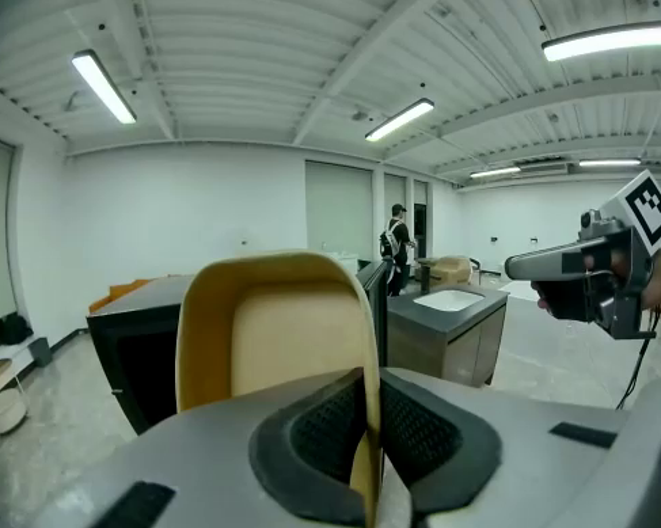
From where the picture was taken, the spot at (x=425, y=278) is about 127 cm away.
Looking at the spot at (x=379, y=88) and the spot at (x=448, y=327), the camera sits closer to the spot at (x=448, y=327).
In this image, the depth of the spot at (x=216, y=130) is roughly 288 cm.
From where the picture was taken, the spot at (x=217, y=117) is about 262 cm away.
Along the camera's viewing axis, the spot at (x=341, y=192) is 406 cm out.
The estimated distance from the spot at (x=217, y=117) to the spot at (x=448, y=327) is 384 cm.
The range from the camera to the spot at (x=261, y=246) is 343 cm.
